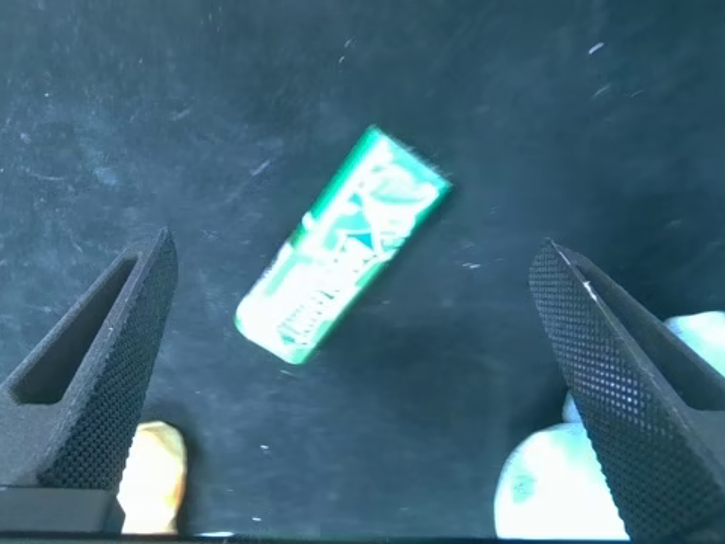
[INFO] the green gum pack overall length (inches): 3
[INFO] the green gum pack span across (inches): 1
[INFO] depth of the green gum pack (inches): 6
